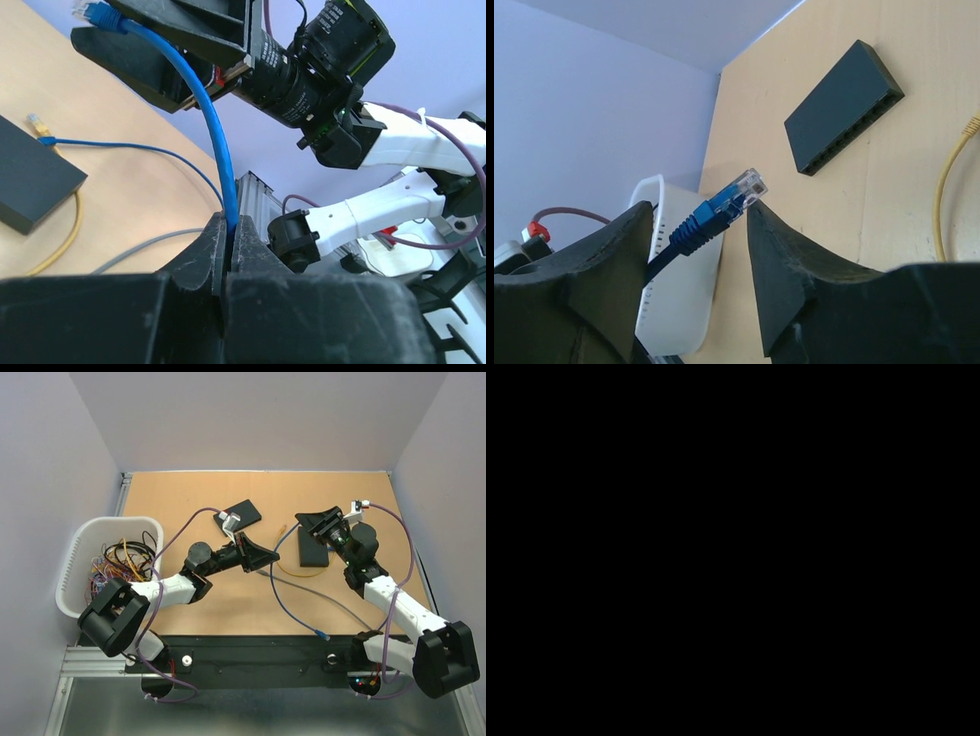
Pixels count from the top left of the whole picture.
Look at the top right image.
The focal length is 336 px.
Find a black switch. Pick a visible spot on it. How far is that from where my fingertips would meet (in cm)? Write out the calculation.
Where the fingertips would meet: at (699, 207), depth ~ 14.9 cm
Black switch: at (845, 119), depth ~ 39.8 cm
Forward = object depth - fingertip depth = 39.8 - 14.9 = 24.9 cm
Right of the fingertips ~ 16.5 cm
Down from the fingertips ~ -7.2 cm
Distance = sqrt(forward**2 + right**2 + down**2) = sqrt(24.9**2 + 16.5**2 + (-7.2)**2) = 30.7 cm
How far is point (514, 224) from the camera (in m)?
0.720
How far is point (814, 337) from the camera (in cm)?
6.0
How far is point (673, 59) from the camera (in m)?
0.911
